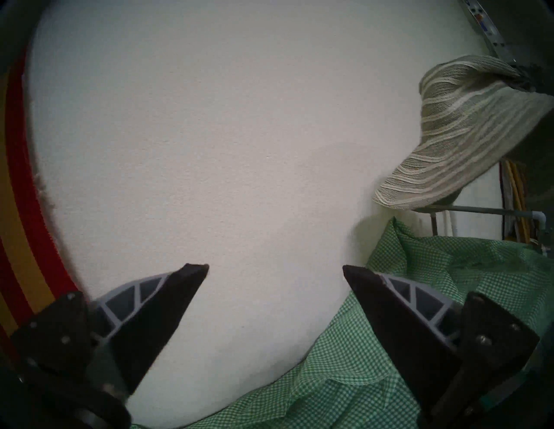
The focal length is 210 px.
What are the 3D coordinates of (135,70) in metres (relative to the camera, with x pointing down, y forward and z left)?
(-0.189, 0.236, 0.185)

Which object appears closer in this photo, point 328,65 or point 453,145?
point 453,145

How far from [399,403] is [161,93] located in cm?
51.3

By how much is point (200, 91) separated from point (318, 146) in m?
0.212

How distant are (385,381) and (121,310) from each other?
327 mm

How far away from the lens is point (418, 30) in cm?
52.6

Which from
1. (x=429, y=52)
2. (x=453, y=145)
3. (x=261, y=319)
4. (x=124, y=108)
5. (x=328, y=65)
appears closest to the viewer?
(x=453, y=145)

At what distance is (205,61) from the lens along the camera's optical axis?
0.277 meters

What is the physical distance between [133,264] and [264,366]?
0.910 feet

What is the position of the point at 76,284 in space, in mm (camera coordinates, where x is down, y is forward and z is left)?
(90, 219, 253)

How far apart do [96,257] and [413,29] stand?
94.8cm

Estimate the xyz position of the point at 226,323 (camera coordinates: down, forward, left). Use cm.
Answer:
(17.1, 31.4, 7.6)

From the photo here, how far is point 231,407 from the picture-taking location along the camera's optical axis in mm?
285

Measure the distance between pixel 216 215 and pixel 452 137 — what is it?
30.8cm

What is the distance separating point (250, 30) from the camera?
30.1 cm

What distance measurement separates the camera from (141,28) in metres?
0.231

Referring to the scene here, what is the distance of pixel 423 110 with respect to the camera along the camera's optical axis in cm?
23.5

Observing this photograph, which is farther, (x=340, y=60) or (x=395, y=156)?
(x=395, y=156)

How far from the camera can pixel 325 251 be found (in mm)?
393

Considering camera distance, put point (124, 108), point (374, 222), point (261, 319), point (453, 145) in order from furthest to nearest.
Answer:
1. point (374, 222)
2. point (261, 319)
3. point (124, 108)
4. point (453, 145)

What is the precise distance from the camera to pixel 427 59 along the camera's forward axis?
0.543 metres

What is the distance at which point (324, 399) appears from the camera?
0.252m
